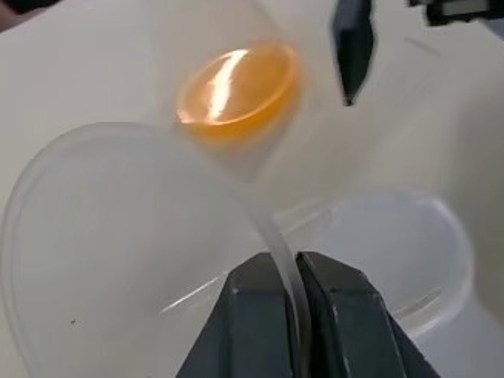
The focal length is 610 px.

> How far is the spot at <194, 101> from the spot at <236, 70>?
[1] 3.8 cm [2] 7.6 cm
[1] 3.8 cm
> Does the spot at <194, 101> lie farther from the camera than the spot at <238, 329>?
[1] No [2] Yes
[2] Yes
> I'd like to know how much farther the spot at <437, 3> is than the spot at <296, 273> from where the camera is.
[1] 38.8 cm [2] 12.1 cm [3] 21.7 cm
[3] 21.7 cm
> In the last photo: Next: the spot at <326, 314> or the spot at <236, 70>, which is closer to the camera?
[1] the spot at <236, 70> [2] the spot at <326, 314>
[2] the spot at <326, 314>
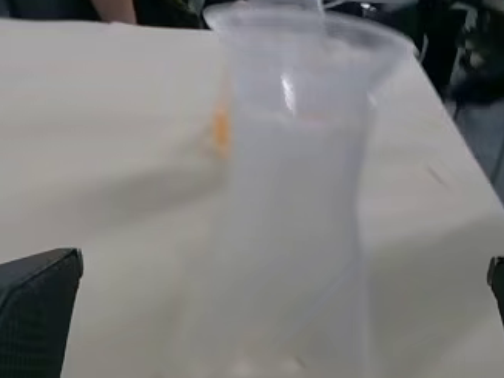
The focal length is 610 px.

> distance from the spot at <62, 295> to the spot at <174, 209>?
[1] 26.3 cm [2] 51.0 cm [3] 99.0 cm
[1] 26.3 cm
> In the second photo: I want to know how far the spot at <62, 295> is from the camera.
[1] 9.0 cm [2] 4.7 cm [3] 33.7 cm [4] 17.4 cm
[1] 9.0 cm
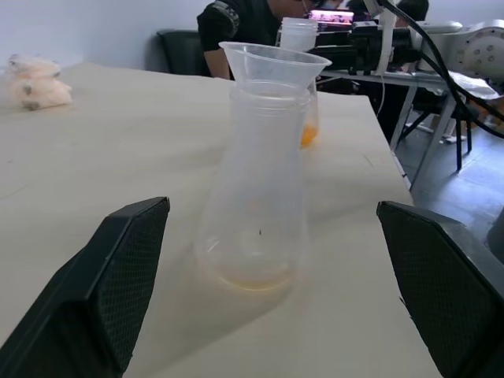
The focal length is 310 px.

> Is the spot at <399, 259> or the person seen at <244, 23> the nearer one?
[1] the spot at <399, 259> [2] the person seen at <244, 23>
[1] the spot at <399, 259>
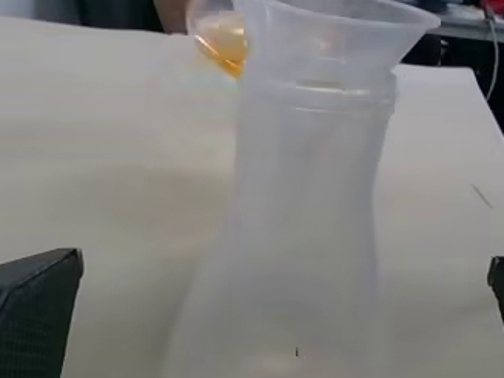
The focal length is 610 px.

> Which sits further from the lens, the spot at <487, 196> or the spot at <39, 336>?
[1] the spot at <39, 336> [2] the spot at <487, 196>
[2] the spot at <487, 196>
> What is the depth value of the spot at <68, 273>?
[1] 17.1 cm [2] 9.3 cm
[2] 9.3 cm
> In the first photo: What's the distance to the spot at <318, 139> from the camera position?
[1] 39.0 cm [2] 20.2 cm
[1] 39.0 cm
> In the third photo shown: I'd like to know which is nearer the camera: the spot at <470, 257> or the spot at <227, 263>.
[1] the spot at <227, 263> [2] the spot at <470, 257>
[2] the spot at <470, 257>
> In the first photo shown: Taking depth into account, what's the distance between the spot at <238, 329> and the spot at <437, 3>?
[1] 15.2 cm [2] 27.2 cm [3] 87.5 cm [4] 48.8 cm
[2] 27.2 cm
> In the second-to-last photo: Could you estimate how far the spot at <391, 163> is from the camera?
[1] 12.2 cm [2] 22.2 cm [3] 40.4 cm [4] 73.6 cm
[3] 40.4 cm
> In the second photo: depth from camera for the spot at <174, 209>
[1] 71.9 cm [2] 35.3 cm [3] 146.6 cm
[2] 35.3 cm
